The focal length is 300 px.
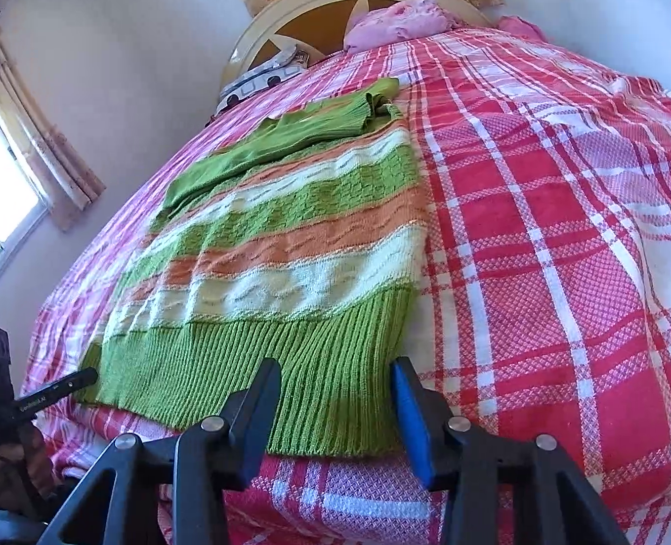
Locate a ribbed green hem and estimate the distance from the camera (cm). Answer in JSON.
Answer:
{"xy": [219, 360], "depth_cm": 17.2}

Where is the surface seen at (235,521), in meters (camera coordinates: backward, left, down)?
(-0.118, 0.055, 0.136)

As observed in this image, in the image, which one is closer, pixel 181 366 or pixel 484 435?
pixel 484 435

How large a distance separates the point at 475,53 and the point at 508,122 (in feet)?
1.460

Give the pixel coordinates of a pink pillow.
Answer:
(400,21)

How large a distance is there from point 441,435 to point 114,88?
263.4cm

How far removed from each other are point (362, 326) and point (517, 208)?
11.0cm

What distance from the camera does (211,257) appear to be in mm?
239

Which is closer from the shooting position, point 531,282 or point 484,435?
point 484,435

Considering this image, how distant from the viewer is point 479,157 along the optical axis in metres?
0.182

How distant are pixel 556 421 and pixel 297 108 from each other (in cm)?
68.0

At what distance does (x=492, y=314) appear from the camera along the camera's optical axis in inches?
4.75

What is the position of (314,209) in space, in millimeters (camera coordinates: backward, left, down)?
(-216, 15, -45)

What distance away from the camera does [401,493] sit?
0.283 ft

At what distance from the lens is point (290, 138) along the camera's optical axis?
35.5cm

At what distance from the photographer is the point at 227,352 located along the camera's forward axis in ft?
0.569

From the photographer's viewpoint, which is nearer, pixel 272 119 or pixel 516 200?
pixel 516 200

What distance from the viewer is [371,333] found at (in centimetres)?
12.9

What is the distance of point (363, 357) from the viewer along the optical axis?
12.2cm
